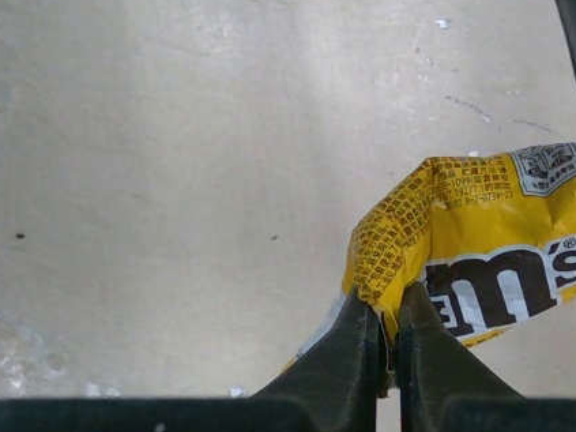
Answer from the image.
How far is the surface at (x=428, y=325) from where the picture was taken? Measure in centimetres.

Roughly 11 centimetres

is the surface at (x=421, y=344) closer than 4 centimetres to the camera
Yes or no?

No

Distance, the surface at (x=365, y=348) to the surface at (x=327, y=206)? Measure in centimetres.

Roughly 19 centimetres

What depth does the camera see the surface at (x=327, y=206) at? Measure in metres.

Roughly 0.29 metres

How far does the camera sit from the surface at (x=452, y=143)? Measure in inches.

Roughly 12 inches

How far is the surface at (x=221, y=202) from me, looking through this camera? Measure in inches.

Roughly 11 inches

